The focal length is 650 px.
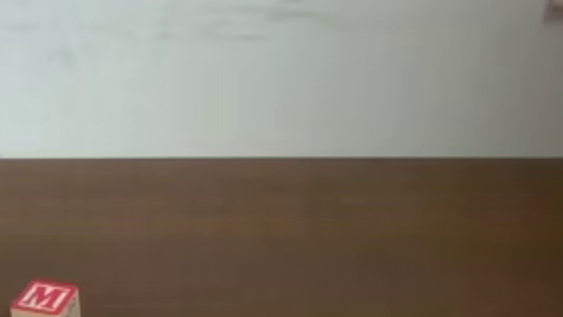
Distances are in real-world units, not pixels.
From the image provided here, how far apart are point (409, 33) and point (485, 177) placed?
5.82 inches

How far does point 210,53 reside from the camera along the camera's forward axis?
0.59m

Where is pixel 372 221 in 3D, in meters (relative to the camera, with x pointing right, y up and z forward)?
(0.070, -0.051, 0.537)

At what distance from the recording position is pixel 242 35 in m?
0.59

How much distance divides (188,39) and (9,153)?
202mm

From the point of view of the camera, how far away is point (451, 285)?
0.46 m

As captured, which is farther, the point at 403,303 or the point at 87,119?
the point at 87,119

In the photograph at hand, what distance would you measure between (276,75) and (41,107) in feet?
0.71

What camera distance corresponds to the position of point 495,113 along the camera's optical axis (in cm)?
65.9

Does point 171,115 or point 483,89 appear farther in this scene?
point 483,89

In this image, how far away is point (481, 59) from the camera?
0.64 metres

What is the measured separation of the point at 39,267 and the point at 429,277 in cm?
27.1

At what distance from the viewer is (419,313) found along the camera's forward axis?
425mm

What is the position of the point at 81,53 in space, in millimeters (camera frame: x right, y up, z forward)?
(-177, 94, 571)

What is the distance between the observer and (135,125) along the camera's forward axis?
60.6cm

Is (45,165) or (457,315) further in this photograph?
(45,165)

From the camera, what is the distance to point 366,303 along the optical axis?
16.98 inches

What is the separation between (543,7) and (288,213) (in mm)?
288

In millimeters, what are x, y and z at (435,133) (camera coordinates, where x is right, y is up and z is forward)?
(141, 22, 658)

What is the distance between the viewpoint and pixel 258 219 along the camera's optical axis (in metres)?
0.53

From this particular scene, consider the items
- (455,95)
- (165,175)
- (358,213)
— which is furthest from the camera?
(455,95)

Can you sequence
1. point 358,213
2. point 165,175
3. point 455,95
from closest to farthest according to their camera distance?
point 358,213 → point 165,175 → point 455,95

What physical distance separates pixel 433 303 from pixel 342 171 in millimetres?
210
